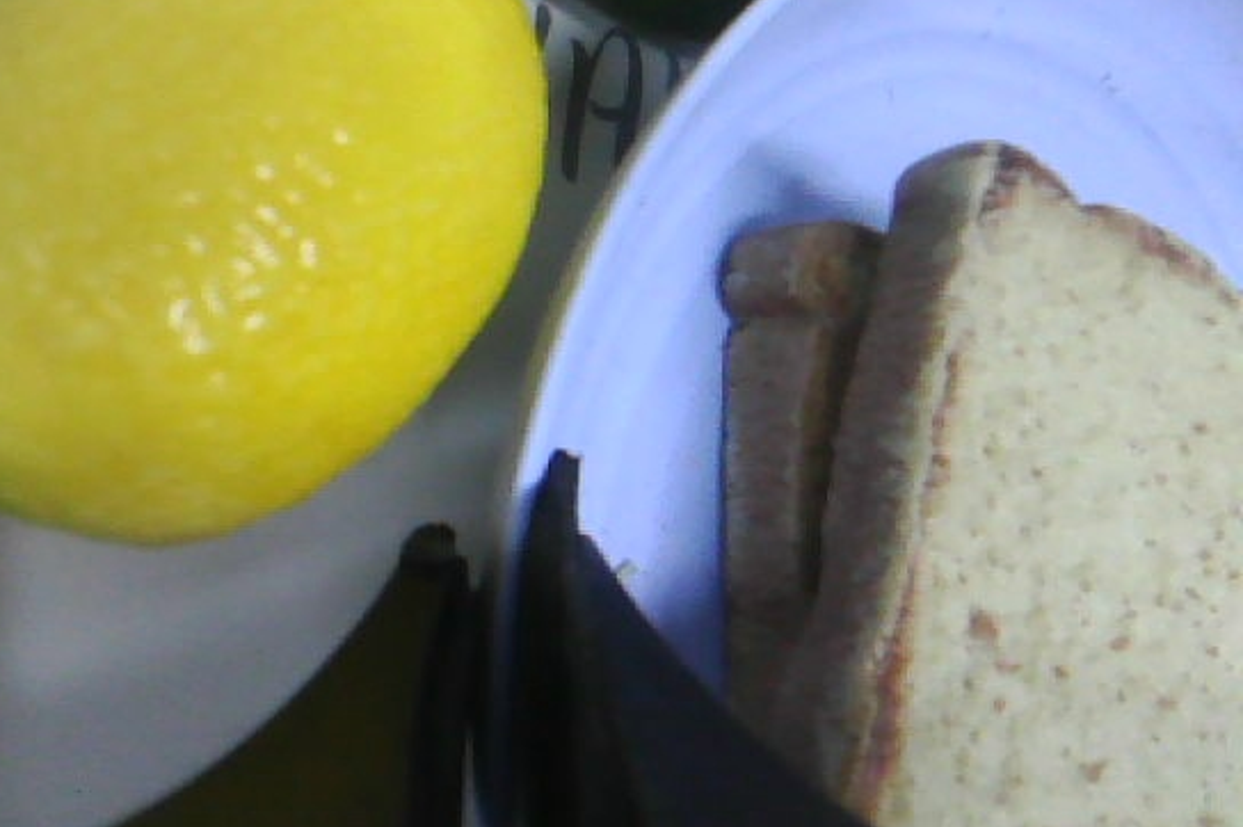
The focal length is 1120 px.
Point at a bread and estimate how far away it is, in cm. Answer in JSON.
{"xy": [794, 282], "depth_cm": 17.2}
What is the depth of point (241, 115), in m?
0.10
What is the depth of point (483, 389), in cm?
16.8
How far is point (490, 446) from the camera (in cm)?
16.7
